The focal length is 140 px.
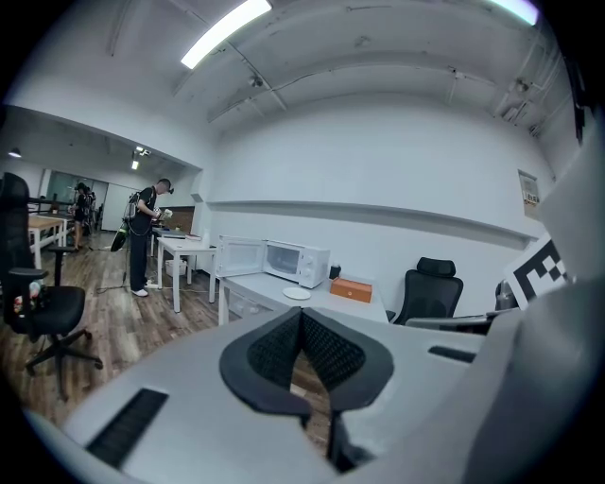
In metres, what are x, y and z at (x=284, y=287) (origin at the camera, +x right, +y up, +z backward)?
(-0.109, -0.285, -0.831)

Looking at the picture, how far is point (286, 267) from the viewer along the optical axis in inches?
46.24

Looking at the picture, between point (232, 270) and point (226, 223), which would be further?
point (226, 223)

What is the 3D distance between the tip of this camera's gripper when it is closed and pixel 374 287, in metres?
1.169

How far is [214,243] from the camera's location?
2.519 m

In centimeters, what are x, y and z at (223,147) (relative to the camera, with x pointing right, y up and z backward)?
(-163.2, 193.0, -244.8)

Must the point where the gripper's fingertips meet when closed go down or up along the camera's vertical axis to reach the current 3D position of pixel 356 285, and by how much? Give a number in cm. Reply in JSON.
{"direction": "down", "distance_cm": 22.8}

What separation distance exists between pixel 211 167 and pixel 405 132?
11.004 feet

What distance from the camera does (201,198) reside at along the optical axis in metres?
2.488

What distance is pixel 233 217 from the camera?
90.70 inches

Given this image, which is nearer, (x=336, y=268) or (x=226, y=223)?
(x=336, y=268)

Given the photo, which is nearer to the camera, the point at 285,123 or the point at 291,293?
the point at 291,293

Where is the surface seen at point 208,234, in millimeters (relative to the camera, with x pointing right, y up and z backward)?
(-1201, 73, -1643)

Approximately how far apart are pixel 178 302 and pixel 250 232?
4.441 ft

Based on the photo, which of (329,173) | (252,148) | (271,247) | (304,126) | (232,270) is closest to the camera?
(232,270)

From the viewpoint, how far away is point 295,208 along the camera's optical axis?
5.882 feet

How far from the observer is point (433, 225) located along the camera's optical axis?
1.127 metres

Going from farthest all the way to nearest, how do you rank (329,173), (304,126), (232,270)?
(304,126)
(329,173)
(232,270)

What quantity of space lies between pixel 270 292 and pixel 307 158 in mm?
1561

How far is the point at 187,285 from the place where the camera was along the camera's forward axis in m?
1.976

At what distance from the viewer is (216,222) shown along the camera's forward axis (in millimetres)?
2540

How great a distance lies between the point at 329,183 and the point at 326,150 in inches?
17.32

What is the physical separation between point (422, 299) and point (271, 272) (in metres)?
1.273

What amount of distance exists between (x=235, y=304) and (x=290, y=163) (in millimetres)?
2002

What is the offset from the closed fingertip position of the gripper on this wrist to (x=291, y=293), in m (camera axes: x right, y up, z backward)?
(-0.065, -0.232, -0.630)

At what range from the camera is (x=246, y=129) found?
2.186 metres

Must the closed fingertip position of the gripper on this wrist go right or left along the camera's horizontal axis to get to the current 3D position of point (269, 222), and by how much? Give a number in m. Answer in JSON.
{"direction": "left", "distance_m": 0.457}
